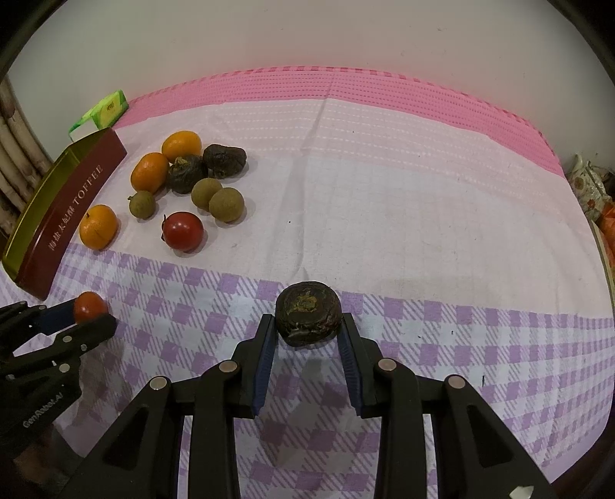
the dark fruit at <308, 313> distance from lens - 11 centimetres
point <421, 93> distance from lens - 27 centimetres
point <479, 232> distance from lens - 15 centimetres
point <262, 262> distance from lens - 15 centimetres
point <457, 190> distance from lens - 17 centimetres
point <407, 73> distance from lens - 30 centimetres
